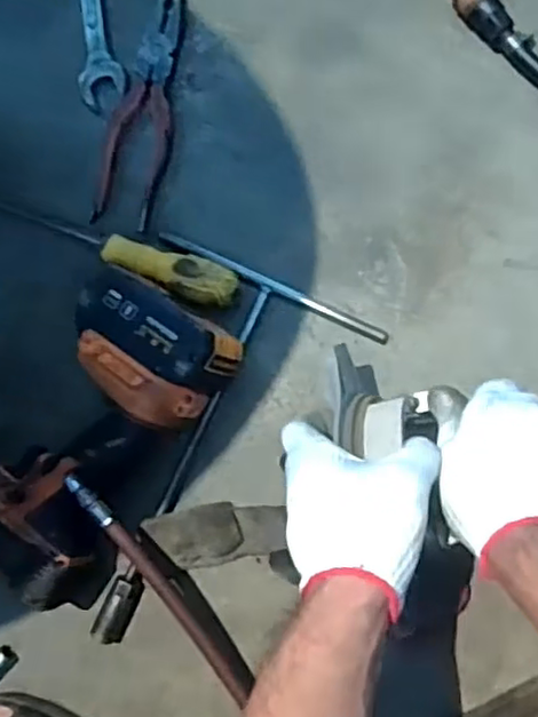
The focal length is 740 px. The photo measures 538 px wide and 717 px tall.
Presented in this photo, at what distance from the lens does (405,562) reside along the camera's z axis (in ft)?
1.22

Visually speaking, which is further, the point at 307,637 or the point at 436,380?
the point at 436,380

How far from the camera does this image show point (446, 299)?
54.8cm

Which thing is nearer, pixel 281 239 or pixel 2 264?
pixel 281 239

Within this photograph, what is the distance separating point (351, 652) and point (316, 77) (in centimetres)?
43.3

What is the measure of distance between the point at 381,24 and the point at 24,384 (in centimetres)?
40.4

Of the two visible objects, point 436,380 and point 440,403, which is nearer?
point 440,403

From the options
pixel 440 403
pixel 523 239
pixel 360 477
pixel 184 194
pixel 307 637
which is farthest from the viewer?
pixel 184 194

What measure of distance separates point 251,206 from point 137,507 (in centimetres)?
24.9

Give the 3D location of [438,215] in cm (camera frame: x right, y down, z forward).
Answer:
(13.1, -11.0, 55.5)

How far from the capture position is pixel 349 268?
0.57m

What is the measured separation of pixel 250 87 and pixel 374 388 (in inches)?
10.25

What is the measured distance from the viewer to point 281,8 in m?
0.60

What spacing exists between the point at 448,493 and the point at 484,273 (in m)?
0.20

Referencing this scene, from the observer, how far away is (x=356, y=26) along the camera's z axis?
579mm

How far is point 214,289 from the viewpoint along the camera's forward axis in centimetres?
55.5

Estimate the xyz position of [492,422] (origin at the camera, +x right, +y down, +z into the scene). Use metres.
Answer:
(0.131, 0.037, 0.418)

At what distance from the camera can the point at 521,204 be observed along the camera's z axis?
1.772 feet

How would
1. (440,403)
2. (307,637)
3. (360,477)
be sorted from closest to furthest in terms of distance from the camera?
(307,637), (360,477), (440,403)

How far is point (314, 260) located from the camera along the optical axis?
57.5cm

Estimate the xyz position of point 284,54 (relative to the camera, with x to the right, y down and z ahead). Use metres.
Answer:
(0.014, -0.245, 0.591)

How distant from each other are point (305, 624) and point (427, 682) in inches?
8.92

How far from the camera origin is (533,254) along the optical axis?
21.10 inches
